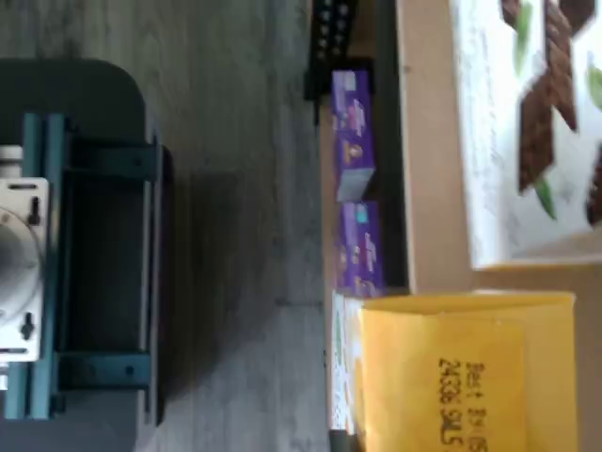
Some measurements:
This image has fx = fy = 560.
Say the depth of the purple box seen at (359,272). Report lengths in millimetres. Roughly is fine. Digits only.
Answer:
731
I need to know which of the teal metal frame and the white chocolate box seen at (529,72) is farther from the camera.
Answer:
teal metal frame
